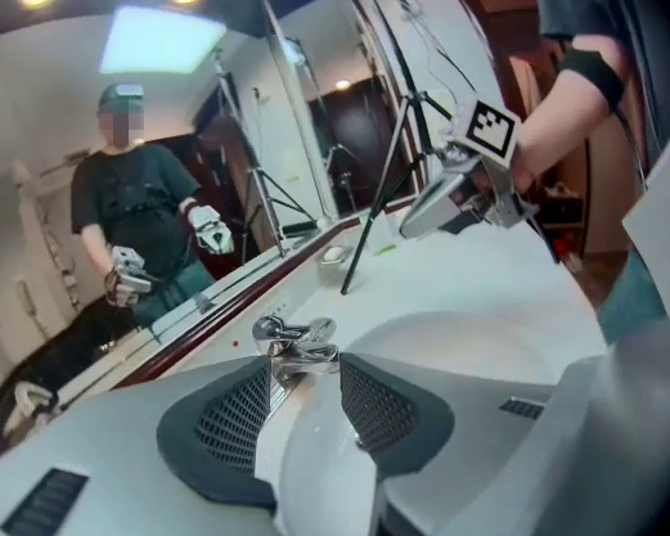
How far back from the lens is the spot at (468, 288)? 379 mm
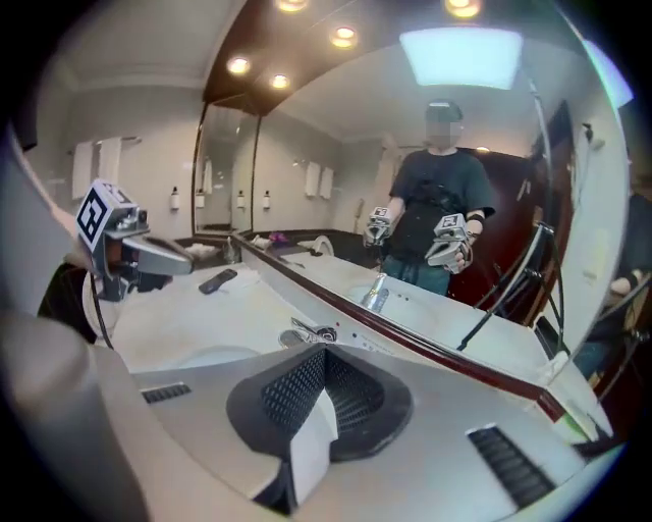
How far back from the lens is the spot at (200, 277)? 612 mm
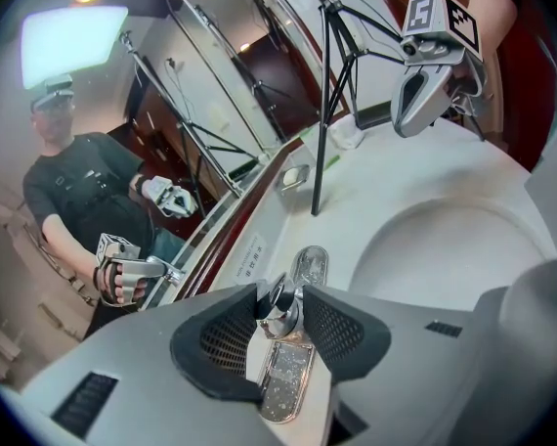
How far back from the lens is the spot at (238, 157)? 830 mm
